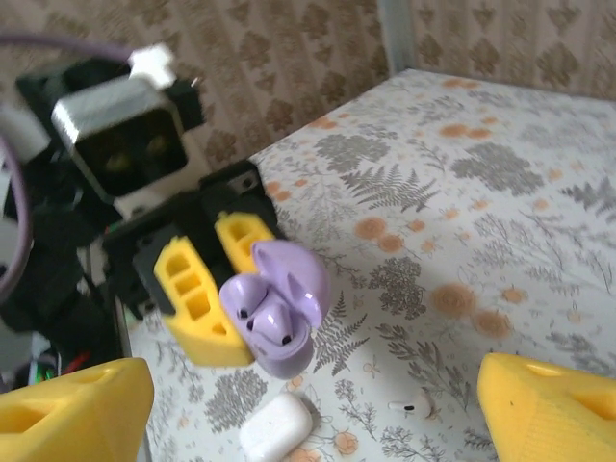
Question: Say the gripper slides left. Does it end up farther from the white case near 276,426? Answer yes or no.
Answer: no

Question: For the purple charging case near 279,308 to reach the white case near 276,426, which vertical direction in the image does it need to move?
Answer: down

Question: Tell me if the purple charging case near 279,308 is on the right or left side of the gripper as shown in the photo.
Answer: left

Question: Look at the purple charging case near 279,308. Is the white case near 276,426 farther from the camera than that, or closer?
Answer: farther

